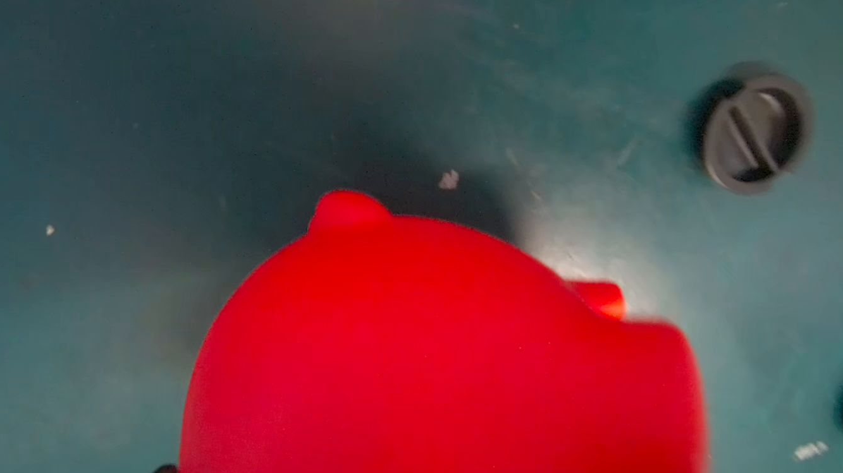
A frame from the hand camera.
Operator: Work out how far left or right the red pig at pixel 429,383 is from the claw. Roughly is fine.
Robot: Right: 7 mm.
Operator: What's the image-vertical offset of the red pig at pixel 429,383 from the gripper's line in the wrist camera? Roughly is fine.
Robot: Up: 29 mm.
